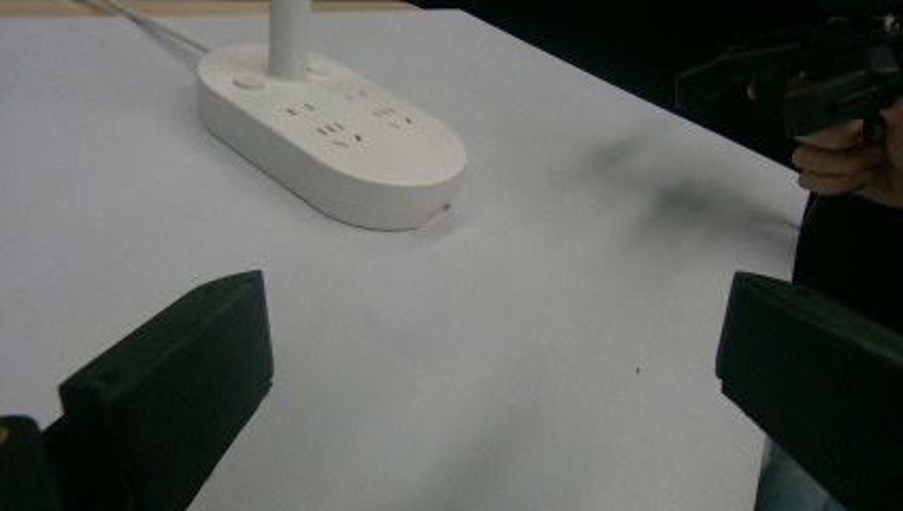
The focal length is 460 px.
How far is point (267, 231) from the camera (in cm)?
22.4
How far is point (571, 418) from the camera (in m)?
0.190
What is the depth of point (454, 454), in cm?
16.6
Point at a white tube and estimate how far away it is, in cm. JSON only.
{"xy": [290, 62], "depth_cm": 27.0}
